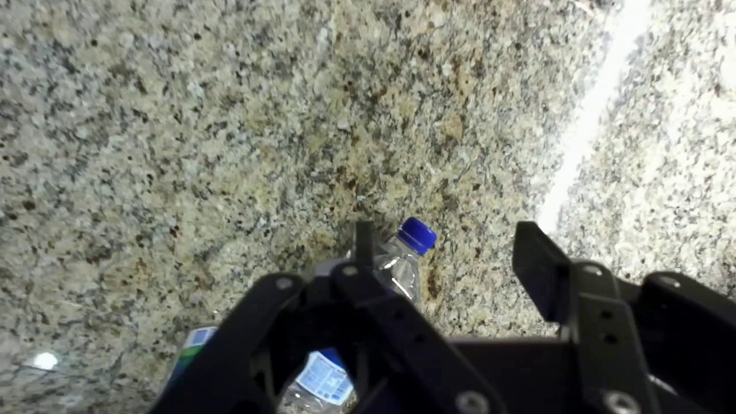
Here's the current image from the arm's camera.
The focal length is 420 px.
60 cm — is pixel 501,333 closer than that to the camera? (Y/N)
Y
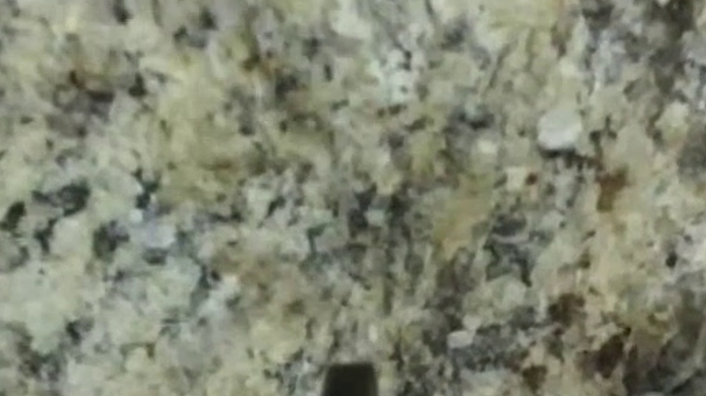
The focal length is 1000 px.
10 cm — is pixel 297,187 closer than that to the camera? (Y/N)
N
